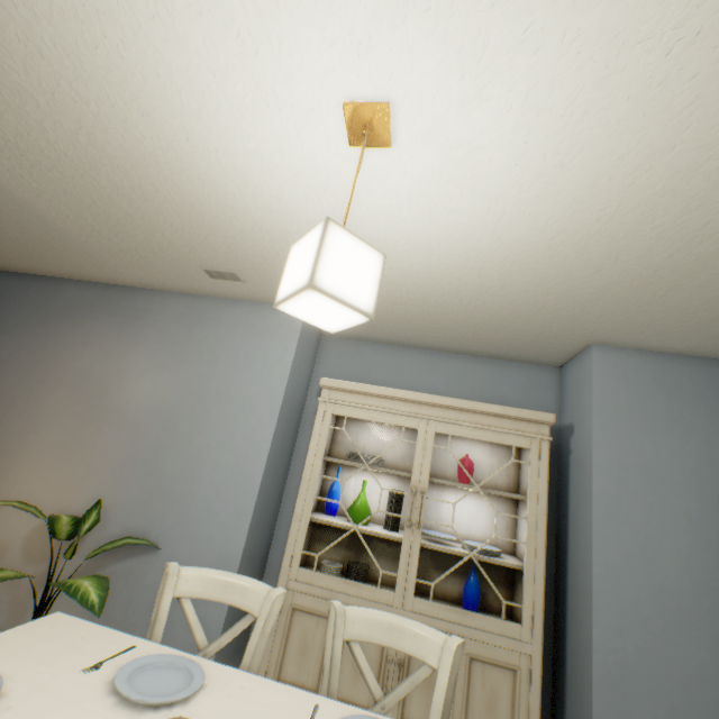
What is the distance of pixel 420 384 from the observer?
2.90m

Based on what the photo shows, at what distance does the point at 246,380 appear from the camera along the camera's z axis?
253cm

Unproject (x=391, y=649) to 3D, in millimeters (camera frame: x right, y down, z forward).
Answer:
(173, 1567, 1939)

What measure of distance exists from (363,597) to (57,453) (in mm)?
2305

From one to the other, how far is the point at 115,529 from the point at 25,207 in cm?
202

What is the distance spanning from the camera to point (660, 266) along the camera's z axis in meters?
1.54

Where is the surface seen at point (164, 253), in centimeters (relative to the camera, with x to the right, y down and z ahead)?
(-124, -67, 228)

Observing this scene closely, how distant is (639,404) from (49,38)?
10.2ft

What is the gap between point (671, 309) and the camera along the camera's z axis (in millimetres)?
1809

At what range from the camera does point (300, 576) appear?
2107 mm

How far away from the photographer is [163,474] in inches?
94.0

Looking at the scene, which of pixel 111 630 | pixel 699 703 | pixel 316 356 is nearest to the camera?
pixel 111 630

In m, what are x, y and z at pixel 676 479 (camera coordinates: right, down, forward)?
(1.78, 0.67, 2.02)

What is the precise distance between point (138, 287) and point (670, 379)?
381 centimetres

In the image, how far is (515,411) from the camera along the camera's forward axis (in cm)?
224

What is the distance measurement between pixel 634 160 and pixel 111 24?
1.60m

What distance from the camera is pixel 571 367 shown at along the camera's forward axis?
2592 millimetres

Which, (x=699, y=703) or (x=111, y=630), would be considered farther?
(x=699, y=703)

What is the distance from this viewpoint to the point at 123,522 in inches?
91.2

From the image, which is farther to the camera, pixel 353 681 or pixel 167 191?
pixel 353 681

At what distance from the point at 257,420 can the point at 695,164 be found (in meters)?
2.39

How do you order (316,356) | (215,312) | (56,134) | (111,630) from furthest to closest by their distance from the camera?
(316,356), (215,312), (56,134), (111,630)

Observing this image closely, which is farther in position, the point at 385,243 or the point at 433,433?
the point at 433,433
